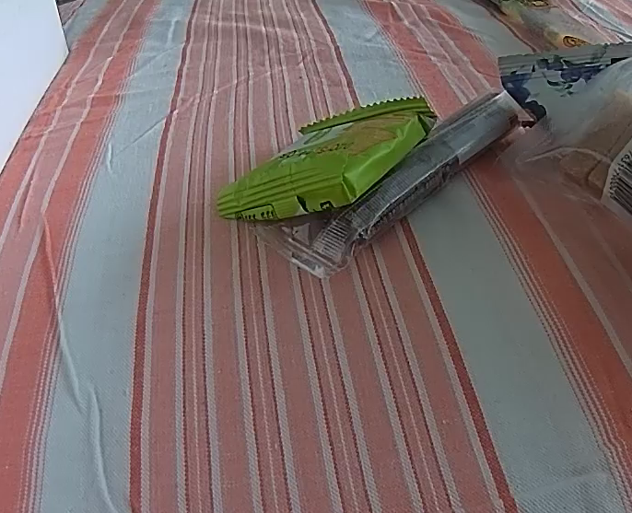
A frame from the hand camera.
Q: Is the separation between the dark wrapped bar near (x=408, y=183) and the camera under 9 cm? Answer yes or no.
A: no
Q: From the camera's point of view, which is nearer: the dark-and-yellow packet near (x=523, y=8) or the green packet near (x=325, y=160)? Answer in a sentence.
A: For the dark-and-yellow packet near (x=523, y=8) versus the green packet near (x=325, y=160), closer to the camera is the green packet.
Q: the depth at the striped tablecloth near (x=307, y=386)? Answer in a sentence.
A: Along the camera's viewing axis, the striped tablecloth near (x=307, y=386) is 13.3 cm out.
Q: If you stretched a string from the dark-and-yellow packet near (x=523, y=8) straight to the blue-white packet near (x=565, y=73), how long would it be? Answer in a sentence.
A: The dark-and-yellow packet near (x=523, y=8) and the blue-white packet near (x=565, y=73) sit about 16.4 cm from each other.
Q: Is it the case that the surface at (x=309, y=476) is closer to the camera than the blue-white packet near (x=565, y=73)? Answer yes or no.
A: yes
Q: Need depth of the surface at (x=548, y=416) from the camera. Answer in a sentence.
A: Looking through the camera, the surface at (x=548, y=416) is about 12.2 cm away.
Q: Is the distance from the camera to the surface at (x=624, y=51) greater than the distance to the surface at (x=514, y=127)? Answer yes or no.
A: no
